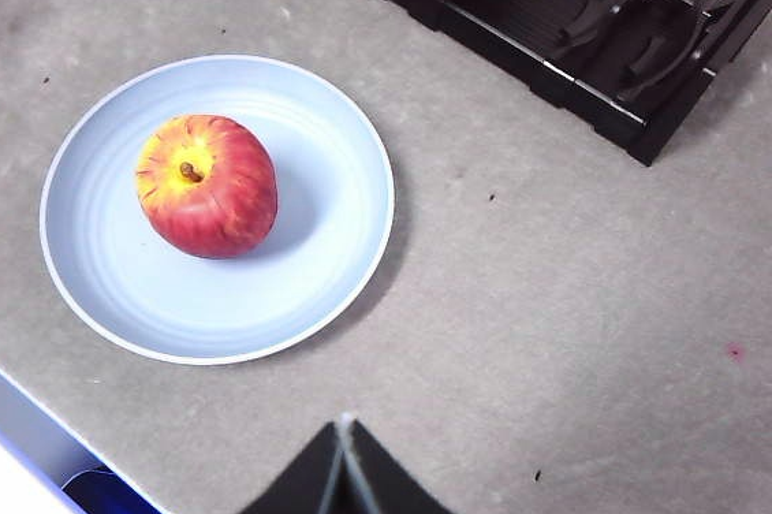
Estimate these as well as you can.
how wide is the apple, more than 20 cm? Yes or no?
no
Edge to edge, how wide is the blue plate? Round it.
20 cm
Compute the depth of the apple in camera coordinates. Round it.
31 cm
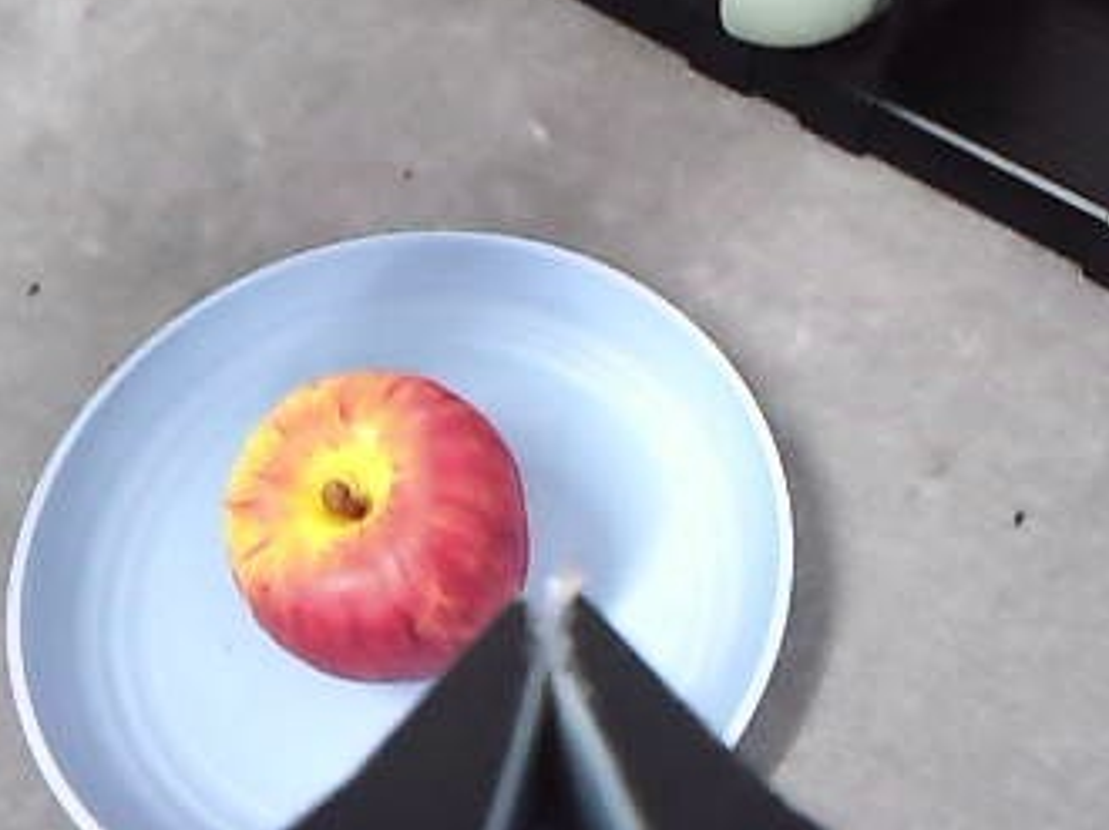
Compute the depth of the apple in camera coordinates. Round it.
35 cm
